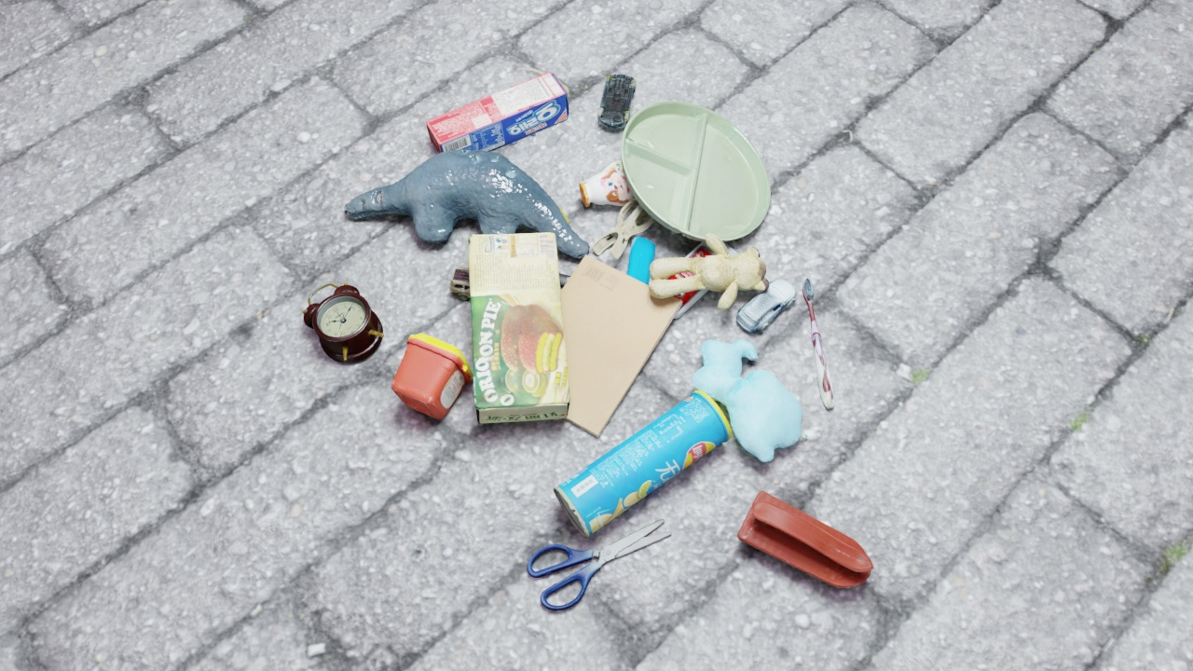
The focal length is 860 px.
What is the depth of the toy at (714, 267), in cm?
110.5
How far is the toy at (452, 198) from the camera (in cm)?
118.7
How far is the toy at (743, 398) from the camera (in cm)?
104.5
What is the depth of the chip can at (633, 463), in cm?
100.0
